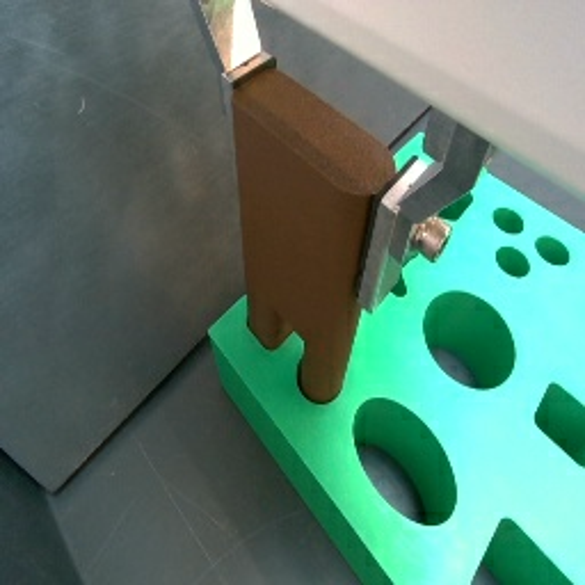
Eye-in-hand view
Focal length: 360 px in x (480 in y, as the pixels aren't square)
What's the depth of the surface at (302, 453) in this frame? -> 0.192 m.
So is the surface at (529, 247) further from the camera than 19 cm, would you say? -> Yes.
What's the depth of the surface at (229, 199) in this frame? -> 0.299 m.
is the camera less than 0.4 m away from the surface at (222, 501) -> Yes.
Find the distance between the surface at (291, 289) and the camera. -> 0.167 m.
